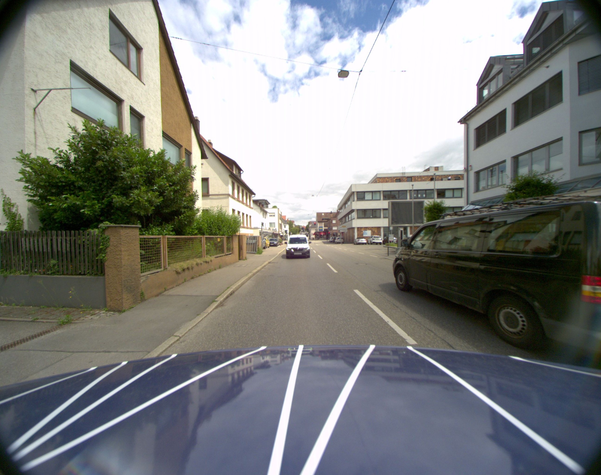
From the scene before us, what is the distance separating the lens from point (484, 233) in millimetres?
3676

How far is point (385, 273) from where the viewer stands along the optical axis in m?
9.59

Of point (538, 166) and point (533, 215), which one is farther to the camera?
point (538, 166)

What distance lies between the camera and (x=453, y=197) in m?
41.7

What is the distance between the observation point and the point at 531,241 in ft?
9.70

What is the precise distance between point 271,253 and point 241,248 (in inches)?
277

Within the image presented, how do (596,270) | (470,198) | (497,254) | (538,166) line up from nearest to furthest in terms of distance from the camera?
(596,270) → (497,254) → (538,166) → (470,198)

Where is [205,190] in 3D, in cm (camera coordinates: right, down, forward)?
(-930, -475, 2035)

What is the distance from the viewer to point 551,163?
1091cm

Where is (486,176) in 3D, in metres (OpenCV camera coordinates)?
(13.21, -4.52, 15.06)

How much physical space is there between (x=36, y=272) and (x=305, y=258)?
539 inches

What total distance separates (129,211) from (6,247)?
7.49ft

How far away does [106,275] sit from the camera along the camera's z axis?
13.8ft

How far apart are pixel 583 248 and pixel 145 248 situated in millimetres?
8481

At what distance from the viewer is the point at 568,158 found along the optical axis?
32.6ft

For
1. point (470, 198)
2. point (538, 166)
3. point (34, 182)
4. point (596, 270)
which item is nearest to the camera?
point (596, 270)

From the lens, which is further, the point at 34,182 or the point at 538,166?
the point at 538,166

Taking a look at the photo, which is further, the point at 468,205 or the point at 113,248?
the point at 468,205

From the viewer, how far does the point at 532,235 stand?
291cm

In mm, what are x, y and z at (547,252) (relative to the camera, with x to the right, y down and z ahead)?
(3156, 169, 2713)

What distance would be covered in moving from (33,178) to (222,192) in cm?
1599

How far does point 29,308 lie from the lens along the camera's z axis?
425 centimetres

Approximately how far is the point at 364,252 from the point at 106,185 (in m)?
19.5
